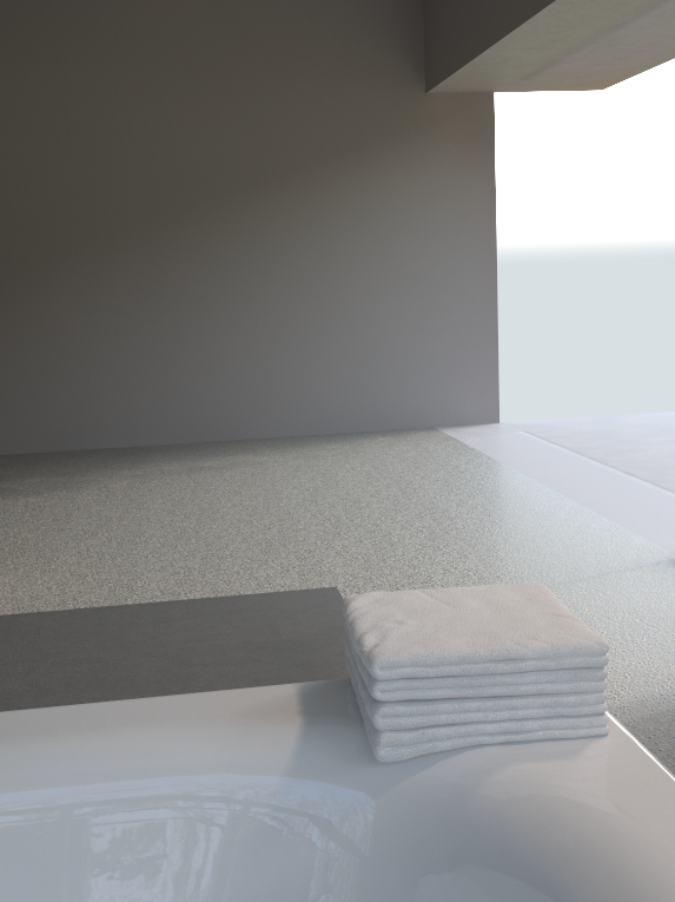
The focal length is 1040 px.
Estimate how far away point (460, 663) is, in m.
1.41
